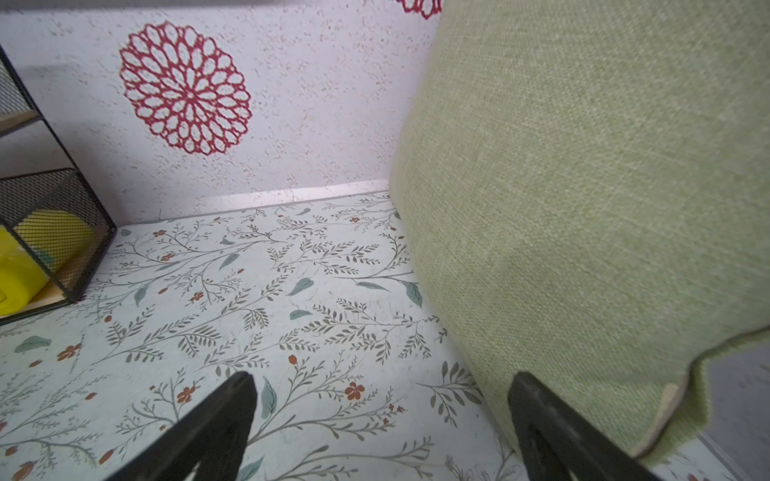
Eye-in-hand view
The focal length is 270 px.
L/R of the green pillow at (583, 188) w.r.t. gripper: Right.
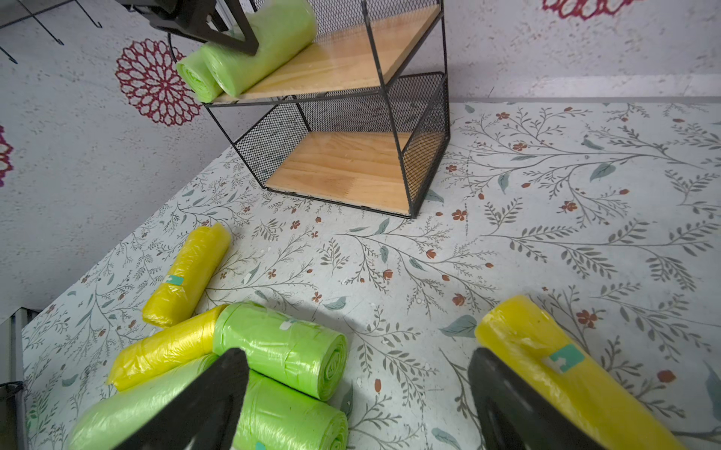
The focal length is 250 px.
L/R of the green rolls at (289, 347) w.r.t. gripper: Left.
